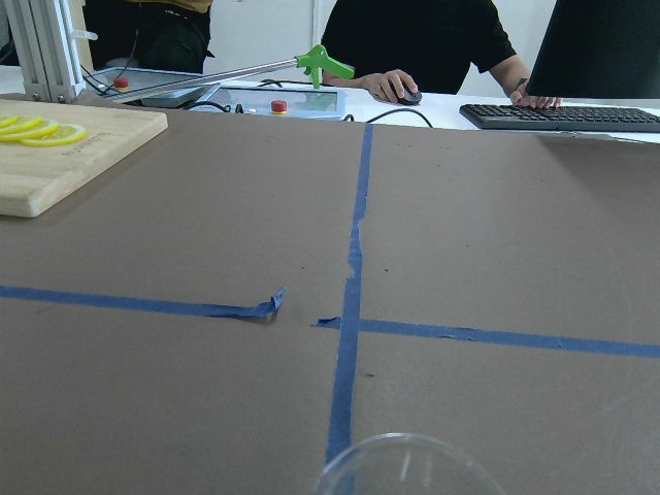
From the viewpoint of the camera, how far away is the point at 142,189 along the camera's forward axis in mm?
405

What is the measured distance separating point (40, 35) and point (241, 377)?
1.795 ft

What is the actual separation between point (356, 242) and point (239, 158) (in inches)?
7.65

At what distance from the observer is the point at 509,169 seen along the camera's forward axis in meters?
0.491

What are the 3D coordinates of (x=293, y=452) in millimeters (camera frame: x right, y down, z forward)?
(-15, 84, 194)

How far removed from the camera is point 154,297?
0.278 meters

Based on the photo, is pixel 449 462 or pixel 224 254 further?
pixel 224 254

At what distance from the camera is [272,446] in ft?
0.643

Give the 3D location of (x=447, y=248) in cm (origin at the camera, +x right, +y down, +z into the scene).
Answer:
(8.4, 0.2, 34.5)

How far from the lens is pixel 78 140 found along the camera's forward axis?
45.0 centimetres

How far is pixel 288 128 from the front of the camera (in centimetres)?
57.8

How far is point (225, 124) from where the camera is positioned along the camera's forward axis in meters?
0.577

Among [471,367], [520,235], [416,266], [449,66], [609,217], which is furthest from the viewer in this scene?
[449,66]

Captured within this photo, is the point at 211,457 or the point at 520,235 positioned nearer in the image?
the point at 211,457

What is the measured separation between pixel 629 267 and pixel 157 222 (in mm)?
341

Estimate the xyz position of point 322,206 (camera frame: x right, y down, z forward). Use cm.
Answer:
(-0.7, -3.2, 39.5)

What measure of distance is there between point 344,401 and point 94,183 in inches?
12.35

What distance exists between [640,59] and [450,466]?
669mm

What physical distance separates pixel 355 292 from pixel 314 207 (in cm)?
12.0

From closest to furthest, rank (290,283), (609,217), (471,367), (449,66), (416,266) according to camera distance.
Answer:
(471,367) → (290,283) → (416,266) → (609,217) → (449,66)

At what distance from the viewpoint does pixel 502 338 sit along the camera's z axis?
261 mm

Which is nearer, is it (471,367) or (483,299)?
(471,367)

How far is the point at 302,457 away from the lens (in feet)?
0.630
